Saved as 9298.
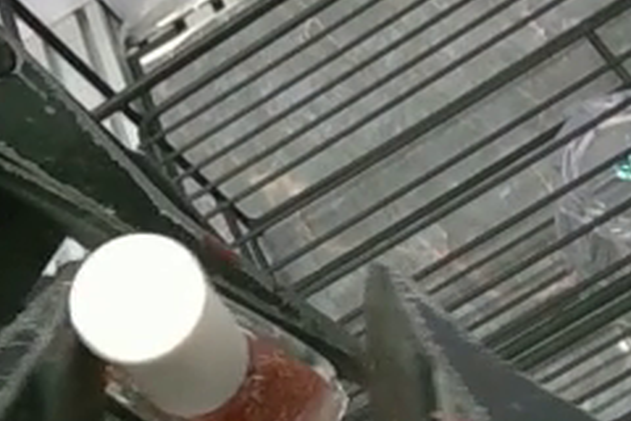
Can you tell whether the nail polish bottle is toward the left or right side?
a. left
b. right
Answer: a. left
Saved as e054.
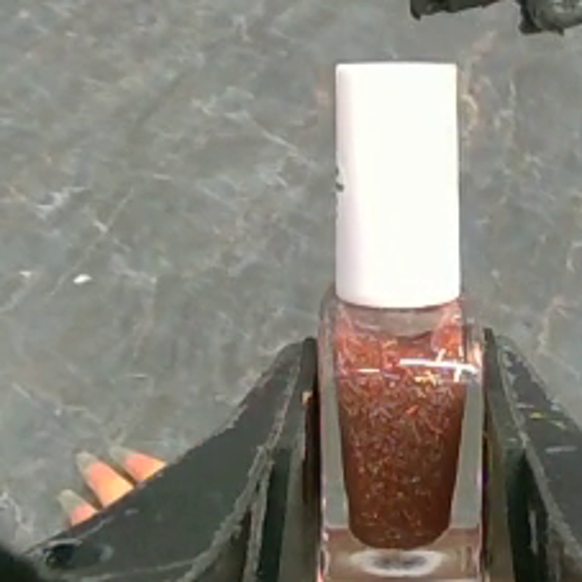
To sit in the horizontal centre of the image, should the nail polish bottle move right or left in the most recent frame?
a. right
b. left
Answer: b. left
